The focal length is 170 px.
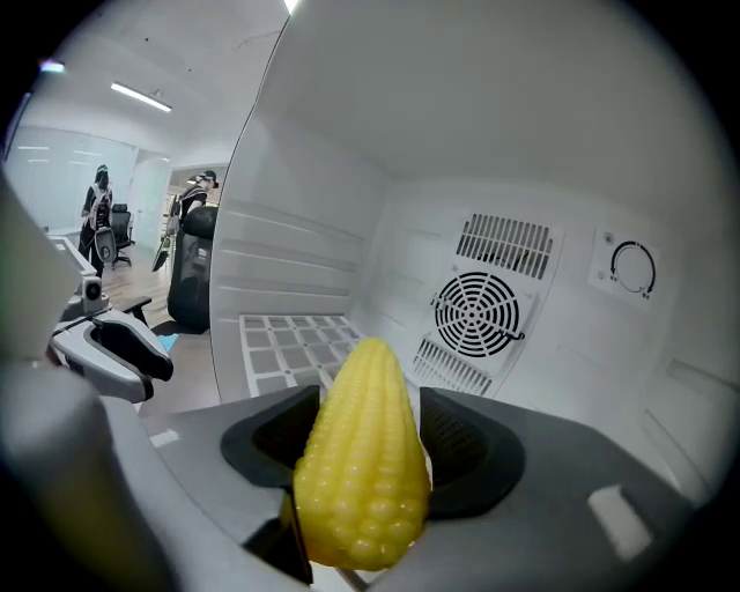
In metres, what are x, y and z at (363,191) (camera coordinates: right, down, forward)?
(-0.010, -0.152, 0.229)

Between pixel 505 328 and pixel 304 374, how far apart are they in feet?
0.619

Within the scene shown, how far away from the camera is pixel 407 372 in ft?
0.754

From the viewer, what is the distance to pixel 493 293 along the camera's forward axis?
0.509ft

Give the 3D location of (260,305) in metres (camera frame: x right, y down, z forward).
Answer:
(-0.143, 0.012, 0.206)

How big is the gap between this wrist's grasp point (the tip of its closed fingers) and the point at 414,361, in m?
0.136

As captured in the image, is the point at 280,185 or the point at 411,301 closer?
the point at 280,185

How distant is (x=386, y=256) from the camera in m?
0.268

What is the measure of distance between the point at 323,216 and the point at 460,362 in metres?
0.244

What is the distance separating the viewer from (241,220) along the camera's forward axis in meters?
0.157

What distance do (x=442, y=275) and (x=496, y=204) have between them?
0.340ft

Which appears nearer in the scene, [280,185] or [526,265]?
[526,265]

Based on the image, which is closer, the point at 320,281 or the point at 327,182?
the point at 327,182

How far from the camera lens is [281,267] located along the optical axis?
0.679ft

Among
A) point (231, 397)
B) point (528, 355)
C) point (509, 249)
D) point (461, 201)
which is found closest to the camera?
point (528, 355)

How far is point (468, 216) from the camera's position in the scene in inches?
7.03

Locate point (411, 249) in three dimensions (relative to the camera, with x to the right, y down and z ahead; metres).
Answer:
(0.057, -0.067, 0.236)

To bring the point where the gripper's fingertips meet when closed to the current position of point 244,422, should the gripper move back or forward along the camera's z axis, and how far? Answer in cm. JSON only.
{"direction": "back", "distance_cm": 6.1}

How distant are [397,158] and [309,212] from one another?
5.05 inches

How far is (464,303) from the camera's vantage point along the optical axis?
177 millimetres

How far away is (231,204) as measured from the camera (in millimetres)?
145

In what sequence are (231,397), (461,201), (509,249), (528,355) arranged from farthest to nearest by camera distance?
(231,397) > (461,201) > (509,249) > (528,355)

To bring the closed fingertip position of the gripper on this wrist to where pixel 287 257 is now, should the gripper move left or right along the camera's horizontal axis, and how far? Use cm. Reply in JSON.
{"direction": "left", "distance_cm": 9.8}

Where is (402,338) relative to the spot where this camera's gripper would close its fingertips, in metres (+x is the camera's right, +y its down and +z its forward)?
(0.052, 0.004, 0.130)

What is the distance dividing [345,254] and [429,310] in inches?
5.74

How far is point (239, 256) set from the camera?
0.171 m

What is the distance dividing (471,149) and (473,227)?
0.083 m
